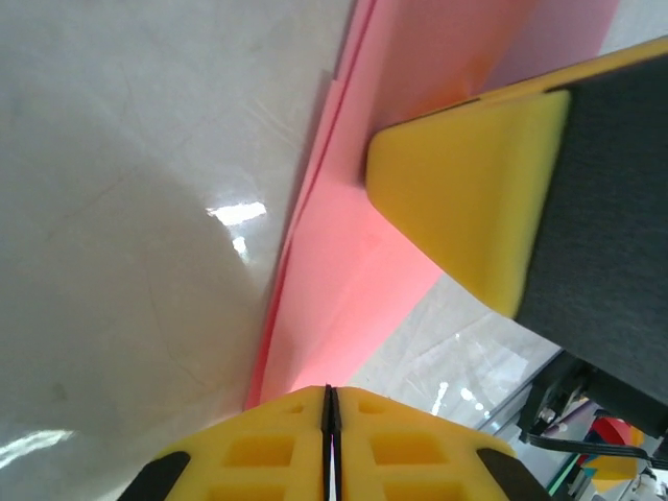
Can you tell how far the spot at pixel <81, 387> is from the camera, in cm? Estimated at 7 centimetres.
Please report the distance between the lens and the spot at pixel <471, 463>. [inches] 2 inches.
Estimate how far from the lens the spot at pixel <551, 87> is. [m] 0.06 metres or so.
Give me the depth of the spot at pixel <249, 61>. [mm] Roughly 63 millimetres.
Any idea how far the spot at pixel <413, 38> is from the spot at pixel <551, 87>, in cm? Around 4 centimetres, point to point.
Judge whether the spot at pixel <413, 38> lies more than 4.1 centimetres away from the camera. Yes.
